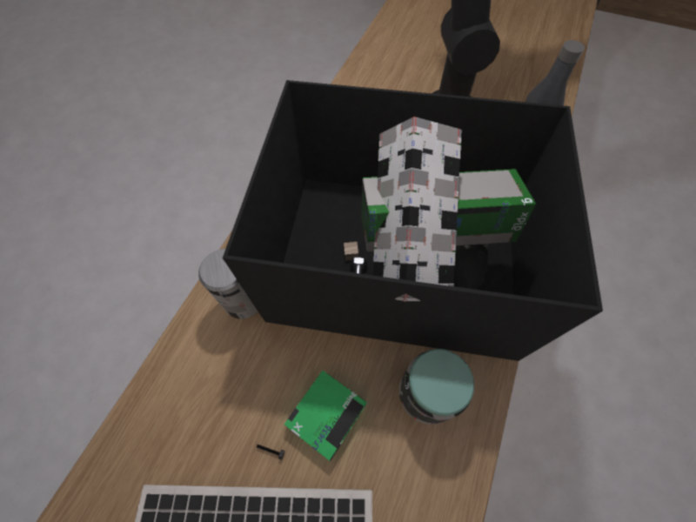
what is distance of the can at (224, 286) to the camera
Report lengths in cm.
Answer:
That's 50.4 cm.
Let me know the depth of the jar at (436, 386). Report lengths in cm.
Answer:
The camera is 45.4 cm from the jar at (436, 386).
Kindly provide the distance between the jar at (436, 386) and the block at (351, 250). Report lengths in cm.
Answer:
I get 26.9 cm.
The point at (690, 266) vs the box at (325, 415): is the first one farther from the camera?
Answer:
yes
What's farther from the viewpoint: the block at (351, 250) or the point at (237, 426)?
Answer:
The block at (351, 250) is farther.
Report the point-to-point distance between the can at (224, 286) and the box at (325, 415). Report lengths in cm.
Answer:
Roughly 22.4 cm.
